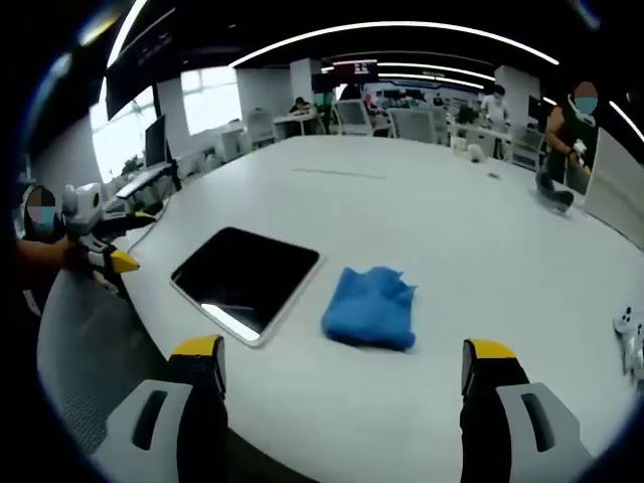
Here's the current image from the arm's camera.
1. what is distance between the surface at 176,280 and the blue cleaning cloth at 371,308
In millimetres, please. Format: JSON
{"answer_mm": 305}
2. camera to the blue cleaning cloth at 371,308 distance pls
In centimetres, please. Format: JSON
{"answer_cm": 20.4}
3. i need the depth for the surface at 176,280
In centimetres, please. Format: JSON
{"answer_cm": 27.4}
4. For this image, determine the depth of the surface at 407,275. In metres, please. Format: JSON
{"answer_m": 0.264}
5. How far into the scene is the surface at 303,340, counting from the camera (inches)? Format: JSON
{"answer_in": 8.1}
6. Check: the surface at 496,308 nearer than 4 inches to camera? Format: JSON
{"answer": false}
